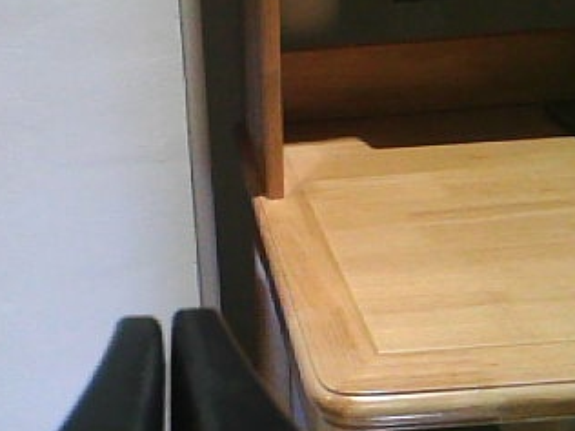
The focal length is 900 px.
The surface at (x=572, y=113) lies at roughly 96.0 centimeters from the camera.
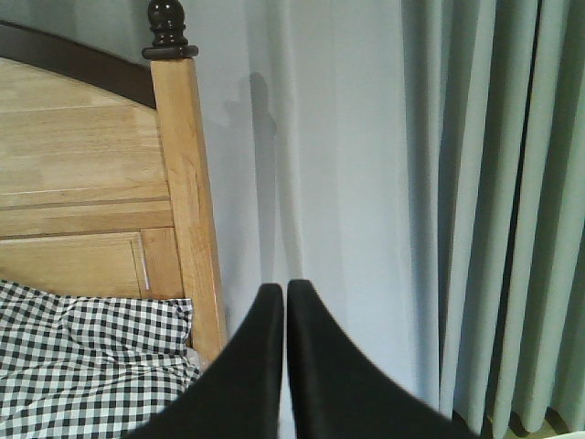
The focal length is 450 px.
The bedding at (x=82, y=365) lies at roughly 75.6 centimeters from the camera.
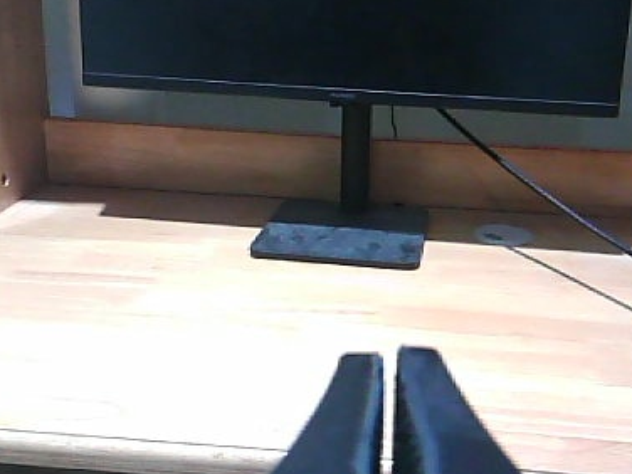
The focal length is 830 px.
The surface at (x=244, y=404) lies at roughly 58.5 centimeters from the camera.
